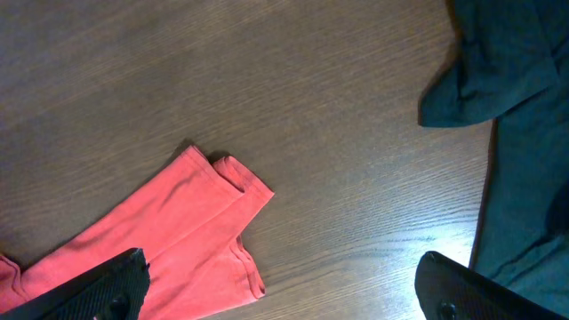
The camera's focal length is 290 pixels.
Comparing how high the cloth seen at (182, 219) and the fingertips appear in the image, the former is higher.
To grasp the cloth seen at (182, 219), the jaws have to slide left.
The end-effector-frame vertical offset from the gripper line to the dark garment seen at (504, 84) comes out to 1.0 inches up.
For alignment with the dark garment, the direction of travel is right.
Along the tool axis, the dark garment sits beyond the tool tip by 7.9 inches.
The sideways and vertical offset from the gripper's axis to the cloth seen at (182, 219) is 4.3 inches left and 4.6 inches down.
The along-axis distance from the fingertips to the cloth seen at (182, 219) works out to 7.2 inches.
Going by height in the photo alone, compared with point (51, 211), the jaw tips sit lower.
